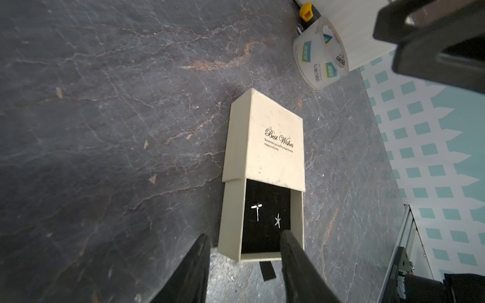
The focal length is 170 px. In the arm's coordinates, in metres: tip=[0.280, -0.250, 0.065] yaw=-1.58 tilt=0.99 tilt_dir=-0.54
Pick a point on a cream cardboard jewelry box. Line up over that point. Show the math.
Cream cardboard jewelry box: pixel (265, 158)
Where the gripper would land: (203, 233)
Gap right in the picture ≈ 0.036 m
Gap up in the picture ≈ 0.055 m
Picture right, in the arm's axes = (cos(yaw), sin(yaw)) = (cos(-1.58), sin(-1.58)) = (-0.009, -1.000)
Picture up, in the arm's axes = (-sin(yaw), cos(yaw)) = (1.000, -0.009)
Move = gap right × picture right + gap up × picture up = 0.036 × (-0.009, -1.000) + 0.055 × (1.000, -0.009) = (0.055, -0.036) m
Goal = tip + move = (0.280, -0.250) + (0.055, -0.036) = (0.335, -0.286) m
Length of the move = √(0.055² + (-0.036)²) = 0.066 m
Lined up already (within 0.02 m)? 0.066 ≥ 0.02, so no
